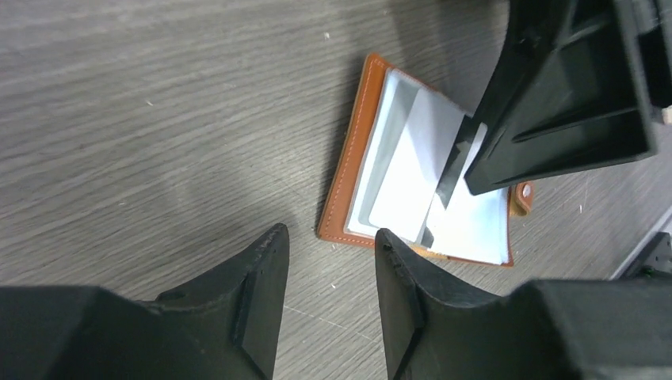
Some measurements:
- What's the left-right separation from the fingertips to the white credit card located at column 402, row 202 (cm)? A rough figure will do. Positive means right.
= 4
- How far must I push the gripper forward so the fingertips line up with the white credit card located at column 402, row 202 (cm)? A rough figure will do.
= 4
